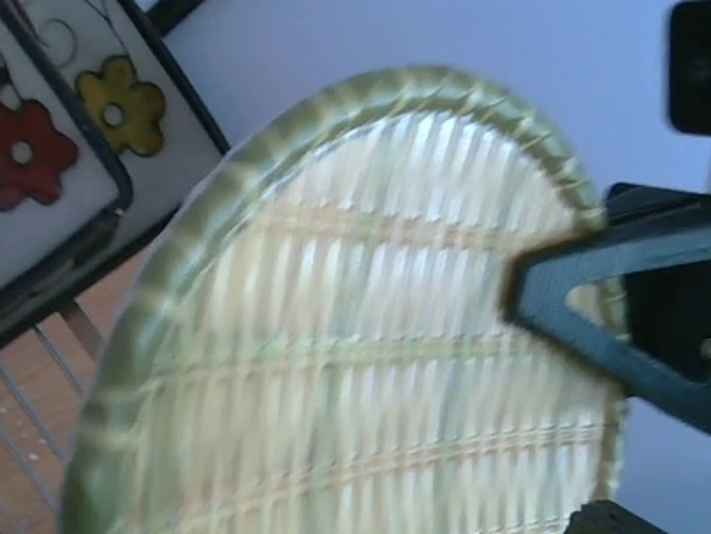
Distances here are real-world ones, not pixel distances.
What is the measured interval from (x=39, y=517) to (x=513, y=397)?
316 mm

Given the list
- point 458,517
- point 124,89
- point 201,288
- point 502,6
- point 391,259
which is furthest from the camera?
point 502,6

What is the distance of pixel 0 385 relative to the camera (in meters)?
0.406

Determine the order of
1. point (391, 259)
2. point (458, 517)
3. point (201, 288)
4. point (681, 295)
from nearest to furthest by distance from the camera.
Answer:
point (201, 288) < point (391, 259) < point (458, 517) < point (681, 295)

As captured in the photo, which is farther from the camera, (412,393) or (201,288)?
(412,393)

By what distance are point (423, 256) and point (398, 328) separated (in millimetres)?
18

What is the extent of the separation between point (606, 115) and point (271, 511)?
2.412 feet

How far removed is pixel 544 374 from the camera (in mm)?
202

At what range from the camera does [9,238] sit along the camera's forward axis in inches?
9.36

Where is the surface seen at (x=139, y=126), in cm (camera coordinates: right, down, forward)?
(-10.4, -6.8, 32.4)

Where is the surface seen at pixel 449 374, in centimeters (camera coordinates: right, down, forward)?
(2.4, 2.8, 17.9)

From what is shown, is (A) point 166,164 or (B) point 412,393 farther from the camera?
(A) point 166,164

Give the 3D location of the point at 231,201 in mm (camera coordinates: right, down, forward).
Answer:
(-21, -11, 113)

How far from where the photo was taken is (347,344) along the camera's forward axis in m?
0.151

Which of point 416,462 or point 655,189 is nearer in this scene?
point 416,462

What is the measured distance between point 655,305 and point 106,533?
0.177 m

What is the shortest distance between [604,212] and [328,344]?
0.098m

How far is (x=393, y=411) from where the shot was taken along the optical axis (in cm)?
16.6

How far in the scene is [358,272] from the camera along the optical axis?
0.489 ft

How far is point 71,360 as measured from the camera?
0.470 m

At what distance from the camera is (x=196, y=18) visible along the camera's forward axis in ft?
2.902

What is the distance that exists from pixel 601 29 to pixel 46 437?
677 mm

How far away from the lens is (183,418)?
116 millimetres
